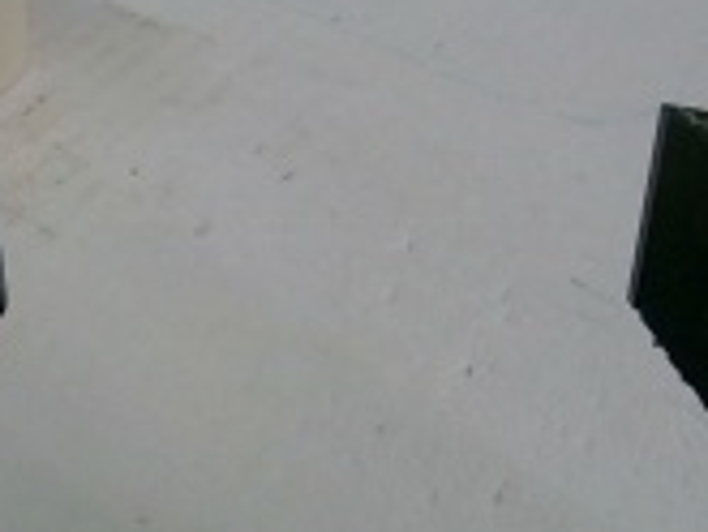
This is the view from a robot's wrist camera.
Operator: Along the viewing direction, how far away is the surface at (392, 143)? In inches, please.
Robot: 11.2 in
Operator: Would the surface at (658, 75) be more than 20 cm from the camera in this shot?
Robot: yep
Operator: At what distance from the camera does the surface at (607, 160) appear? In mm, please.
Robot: 287 mm
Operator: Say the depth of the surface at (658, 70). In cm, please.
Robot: 32.3 cm
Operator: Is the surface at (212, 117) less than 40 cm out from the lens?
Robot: yep
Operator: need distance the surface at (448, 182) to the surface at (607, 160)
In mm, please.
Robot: 50 mm
